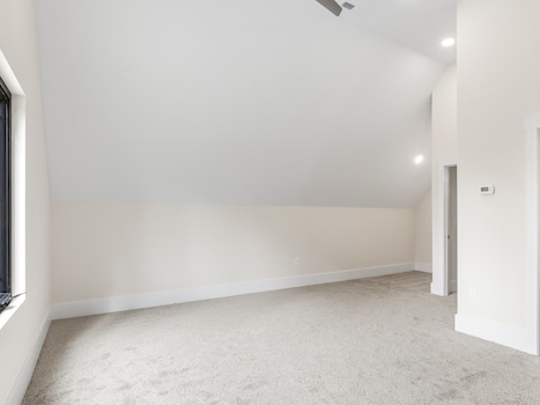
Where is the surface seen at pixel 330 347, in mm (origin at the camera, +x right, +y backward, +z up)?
(542, -3193, -1295)

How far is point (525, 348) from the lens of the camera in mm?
2976

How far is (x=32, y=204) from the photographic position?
3.02 metres

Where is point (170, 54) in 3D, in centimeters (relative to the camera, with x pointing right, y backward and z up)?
(-96, -364, 144)

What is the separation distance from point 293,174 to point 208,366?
10.3ft

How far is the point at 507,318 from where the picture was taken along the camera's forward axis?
3.15 metres

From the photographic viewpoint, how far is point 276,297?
5.12 m

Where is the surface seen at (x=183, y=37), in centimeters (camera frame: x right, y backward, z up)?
(-82, -355, 158)

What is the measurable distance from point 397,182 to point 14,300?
18.8ft

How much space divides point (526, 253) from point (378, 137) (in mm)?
2960

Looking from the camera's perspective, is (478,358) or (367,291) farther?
(367,291)

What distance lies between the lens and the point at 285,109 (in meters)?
4.52

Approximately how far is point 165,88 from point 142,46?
0.47 meters

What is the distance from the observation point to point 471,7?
3513mm

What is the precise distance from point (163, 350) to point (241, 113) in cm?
267

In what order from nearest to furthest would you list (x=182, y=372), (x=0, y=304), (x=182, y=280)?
(x=0, y=304) → (x=182, y=372) → (x=182, y=280)

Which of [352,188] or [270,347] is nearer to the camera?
[270,347]

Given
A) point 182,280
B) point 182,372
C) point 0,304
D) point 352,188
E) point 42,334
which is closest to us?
point 0,304

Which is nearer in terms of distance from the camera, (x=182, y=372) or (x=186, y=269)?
(x=182, y=372)

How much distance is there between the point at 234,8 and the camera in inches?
136

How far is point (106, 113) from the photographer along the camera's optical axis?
12.7ft

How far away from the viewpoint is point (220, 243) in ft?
17.2

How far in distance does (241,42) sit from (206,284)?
10.4 feet
